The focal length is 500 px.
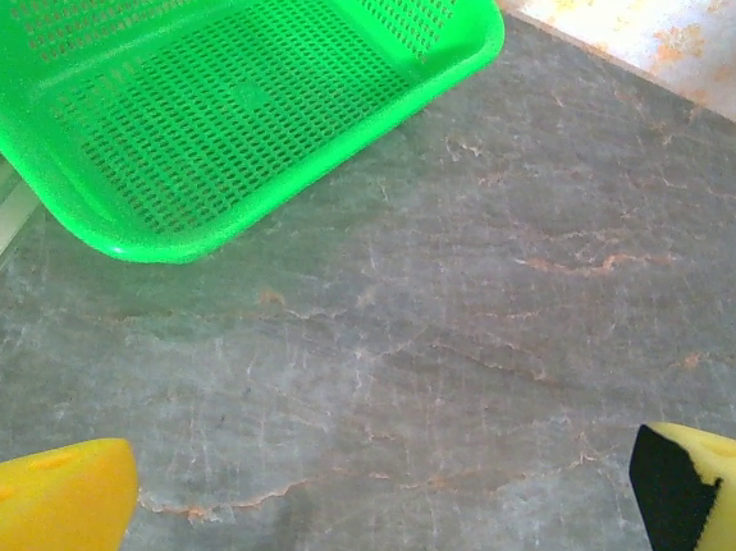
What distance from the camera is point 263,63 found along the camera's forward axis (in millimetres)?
450

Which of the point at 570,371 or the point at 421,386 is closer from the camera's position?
the point at 421,386

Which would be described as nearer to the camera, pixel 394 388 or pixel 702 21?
pixel 394 388

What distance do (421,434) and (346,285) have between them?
0.408 ft

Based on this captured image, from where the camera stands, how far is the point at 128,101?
1.324ft

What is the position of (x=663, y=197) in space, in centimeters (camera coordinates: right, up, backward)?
(31.3, 8.2, -52.2)

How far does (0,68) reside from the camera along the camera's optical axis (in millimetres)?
344

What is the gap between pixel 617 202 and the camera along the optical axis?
1.647 ft

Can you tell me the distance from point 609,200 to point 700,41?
24.4 cm

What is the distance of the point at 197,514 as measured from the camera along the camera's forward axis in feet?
1.032

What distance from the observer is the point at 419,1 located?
454 millimetres

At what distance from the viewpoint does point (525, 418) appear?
1.280 feet

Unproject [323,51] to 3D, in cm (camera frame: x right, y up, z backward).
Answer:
(-4.2, 21.3, -47.2)

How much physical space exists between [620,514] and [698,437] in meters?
0.362

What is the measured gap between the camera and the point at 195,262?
1.224 ft

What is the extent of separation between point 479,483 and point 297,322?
0.176 metres

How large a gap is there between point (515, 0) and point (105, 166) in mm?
488

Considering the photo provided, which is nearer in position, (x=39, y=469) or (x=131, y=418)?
(x=39, y=469)

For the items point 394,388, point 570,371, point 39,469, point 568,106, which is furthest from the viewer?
point 568,106

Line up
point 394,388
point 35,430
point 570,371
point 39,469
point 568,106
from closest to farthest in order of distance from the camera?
point 39,469 → point 35,430 → point 394,388 → point 570,371 → point 568,106

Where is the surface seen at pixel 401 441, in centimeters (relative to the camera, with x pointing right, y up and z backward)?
(2.4, -11.9, -36.1)

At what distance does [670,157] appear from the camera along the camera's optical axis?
21.57 inches

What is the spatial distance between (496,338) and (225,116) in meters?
0.290
